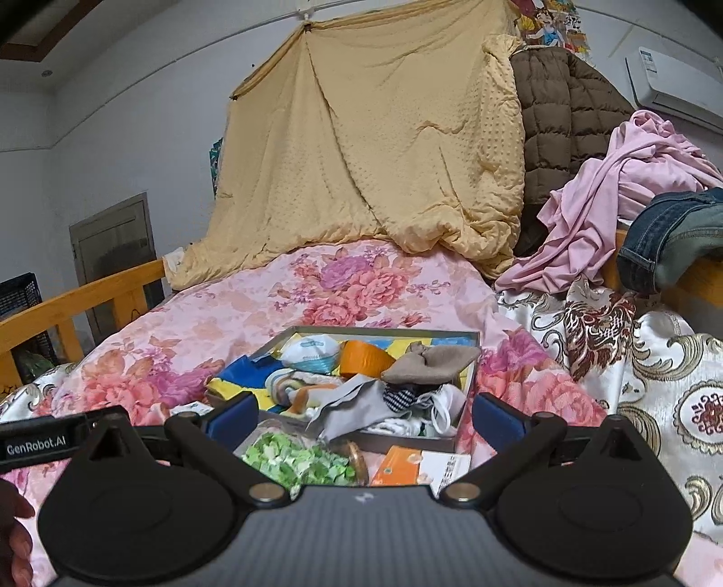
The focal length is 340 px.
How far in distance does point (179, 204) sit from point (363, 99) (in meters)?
1.049

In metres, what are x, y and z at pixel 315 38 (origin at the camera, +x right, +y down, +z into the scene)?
(-0.219, -1.187, 1.071)

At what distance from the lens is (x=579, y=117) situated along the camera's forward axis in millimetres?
656

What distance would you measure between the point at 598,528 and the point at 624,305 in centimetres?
41.3

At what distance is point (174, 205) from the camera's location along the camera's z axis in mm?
1457

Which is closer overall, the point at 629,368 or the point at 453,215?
the point at 629,368

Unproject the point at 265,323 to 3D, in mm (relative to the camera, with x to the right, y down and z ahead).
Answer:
(-209, 20, 673)

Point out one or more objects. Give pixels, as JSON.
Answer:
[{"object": "shallow grey metal tray", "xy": [469, 389]}]

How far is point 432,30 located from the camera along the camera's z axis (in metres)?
0.978

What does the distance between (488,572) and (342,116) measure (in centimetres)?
126.5

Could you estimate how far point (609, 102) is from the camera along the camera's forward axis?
0.630 meters

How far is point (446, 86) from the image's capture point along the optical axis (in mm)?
973

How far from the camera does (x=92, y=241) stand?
5.312 ft

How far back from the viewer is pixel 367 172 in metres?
1.004

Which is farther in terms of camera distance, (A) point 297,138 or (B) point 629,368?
(A) point 297,138

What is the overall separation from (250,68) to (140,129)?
74.3 centimetres

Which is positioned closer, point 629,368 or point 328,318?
point 629,368

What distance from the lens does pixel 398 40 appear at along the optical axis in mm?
1018
